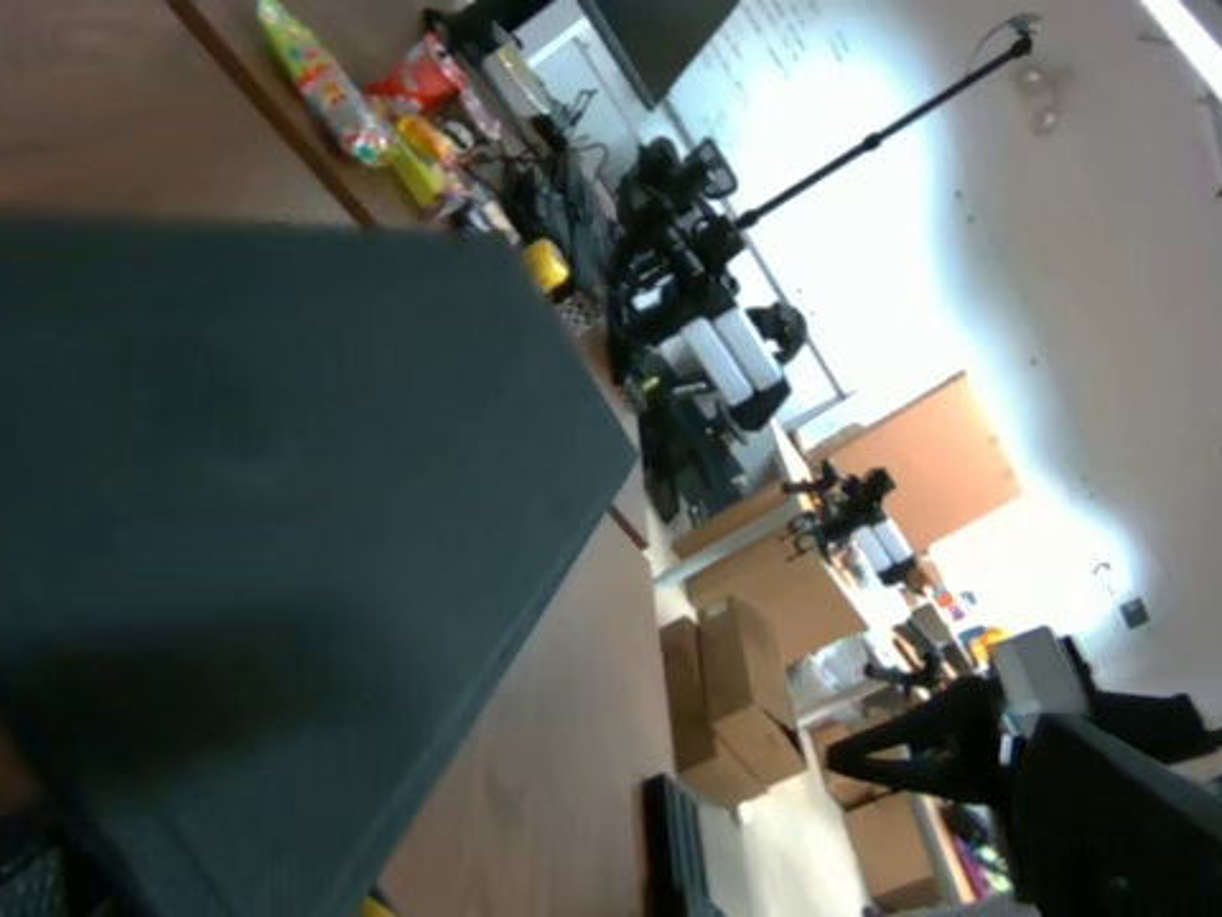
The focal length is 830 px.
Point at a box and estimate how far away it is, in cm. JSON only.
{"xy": [749, 696], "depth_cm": 269.4}
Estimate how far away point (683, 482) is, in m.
3.980
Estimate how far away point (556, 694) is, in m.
0.663
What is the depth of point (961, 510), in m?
3.876
